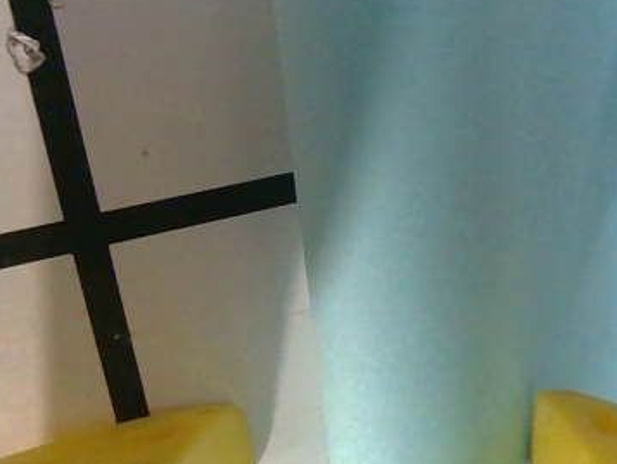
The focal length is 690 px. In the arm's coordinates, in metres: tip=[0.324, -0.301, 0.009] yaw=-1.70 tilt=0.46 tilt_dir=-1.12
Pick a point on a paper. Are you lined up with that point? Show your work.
Paper: at (545, 99)
Going straight down, the gripper lands at: (377, 420)
Error right in the picture ≈ 0.025 m
Error up in the picture ≈ 0.043 m
Picture right, in the arm's axes = (cos(yaw), sin(yaw)) = (cos(-1.70), sin(-1.70)) = (-0.129, -0.992)
Picture up, in the arm's axes = (-sin(yaw), cos(yaw)) = (0.992, -0.129)
Move = error right · picture right + error up · picture up = 0.025 · (-0.129, -0.992) + 0.043 · (0.992, -0.129) = (0.039, -0.030) m
New position = tip + move = (0.324, -0.301) + (0.039, -0.030) = (0.363, -0.331) m
Distance to move = √(0.039² + (-0.030)²) = 0.049 m
Lined up (within 0.02 m)? 0.049 ≥ 0.02, so no
